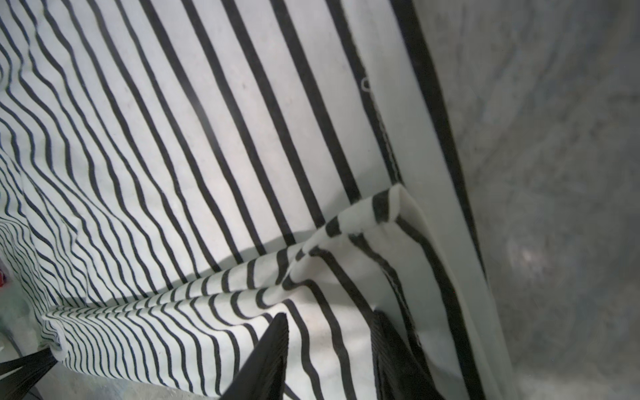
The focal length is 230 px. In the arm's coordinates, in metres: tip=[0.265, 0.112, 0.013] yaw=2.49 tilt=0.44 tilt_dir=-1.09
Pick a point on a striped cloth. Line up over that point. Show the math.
Striped cloth: pixel (201, 125)
Spot straight below the gripper: (331, 311)
Offset right in the image ~ -0.064 m
Offset up in the image ~ 0.076 m
Image right, in the arm's axes = (cos(yaw), sin(yaw)) = (cos(2.49), sin(2.49)) = (-0.795, 0.606)
Image up, in the arm's axes = (-sin(yaw), cos(yaw)) = (-0.606, -0.795)
Move = offset right * image right + offset up * image up = -0.064 * (-0.795, 0.606) + 0.076 * (-0.606, -0.795) = (0.005, -0.099) m
Goal = tip + move = (0.265, 0.112) + (0.005, -0.099) = (0.270, 0.013) m
Length of the move = sqrt(0.005**2 + (-0.099)**2) = 0.099 m
Lined up already (within 0.02 m)? 0.099 >= 0.02, so no
